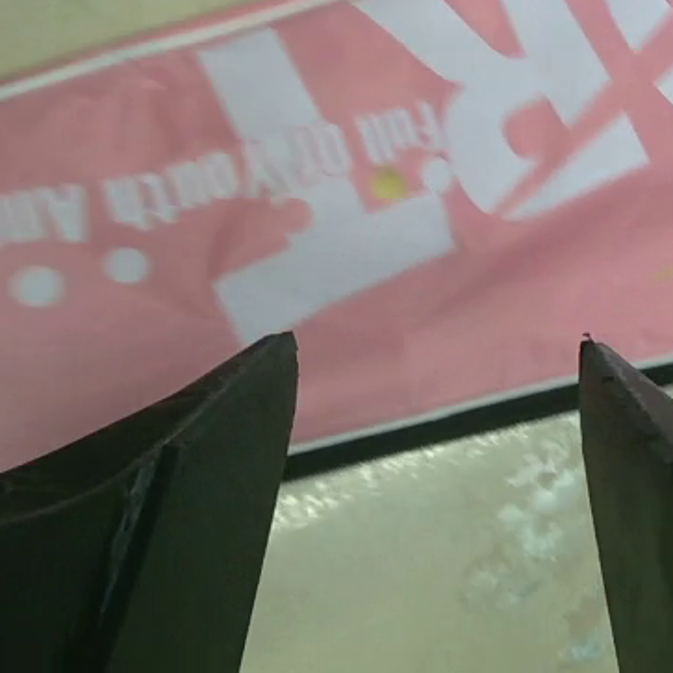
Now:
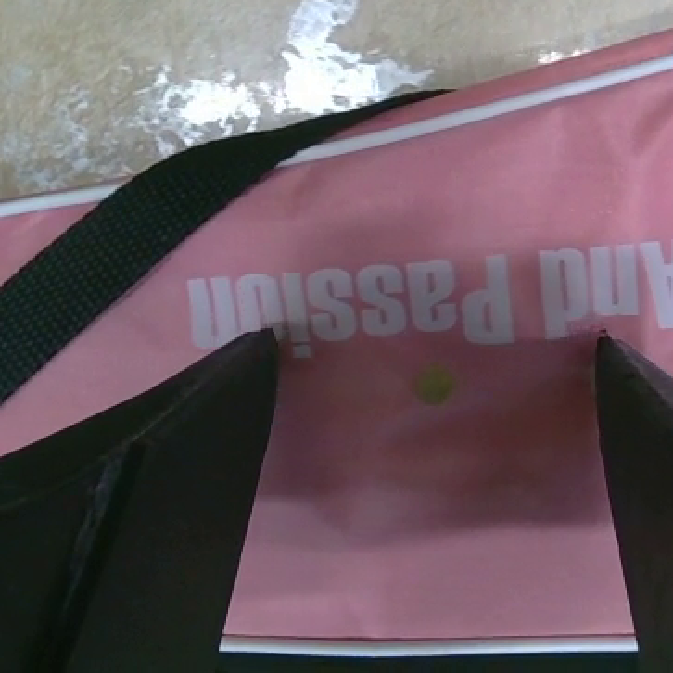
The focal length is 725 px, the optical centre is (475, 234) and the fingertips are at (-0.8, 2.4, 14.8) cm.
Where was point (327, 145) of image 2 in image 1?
out of view
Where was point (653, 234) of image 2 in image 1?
[49, 186]
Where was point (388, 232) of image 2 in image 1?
out of view
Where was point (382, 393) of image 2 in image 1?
out of view
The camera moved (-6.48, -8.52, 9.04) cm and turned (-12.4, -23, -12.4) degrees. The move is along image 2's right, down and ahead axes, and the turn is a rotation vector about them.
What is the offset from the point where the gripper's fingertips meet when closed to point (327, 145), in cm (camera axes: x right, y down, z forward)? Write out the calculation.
Same point in image 1: out of view, so can't triangulate
Depth ≈ 15.9 cm
Right of the camera = (x − centre x) × depth ÷ focal length = (327 − 475) × 15.9 ÷ 725 = -3.2 cm
Down from the camera = (y − centre y) × depth ÷ focal length = (145 − 234) × 15.9 ÷ 725 = -2.0 cm
From the fingertips = (right, down, depth) − fingertips = (-3.2, -2.0, 15.9) − (-0.8, 2.4, 14.8) = (-2.4, -4.4, 1.1) cm
Is that point where the fingertips would close? no
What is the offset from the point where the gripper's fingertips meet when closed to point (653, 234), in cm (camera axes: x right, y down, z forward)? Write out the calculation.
Same point in image 1: (49, 186)
Lens distortion: small
Without the rotation = (49, 186) rotated by (12.4, 23, 12.4) degrees = (403, -14)
Disparity in x = 403 − 653 = -250 px
Pixels from centre = 403 − 475 = -72 px
Depth = (focal length × move right − pixels from centre × move ahead) ÷ disparity = (725 × (-6.48) − (-72) × 9.04) ÷ (-250) = (-4698 − (-650.88)) ÷ (-250) = -4047.12 ÷ (-250) = 16.2 cm
Right of the camera = (x − centre x) × depth ÷ focal length = (653 − 475) × 16.2 ÷ 725 = 4.0 cm
Down from the camera = (y − centre y) × depth ÷ focal length = (234 − 234) × 16.2 ÷ 725 = 0.0 cm
From the fingertips = (right, down, depth) − fingertips = (4.0, 0.0, 16.2) − (-0.8, 2.4, 14.8) = (4.8, -2.4, 1.4) cm
Is that point where the fingertips would close? no
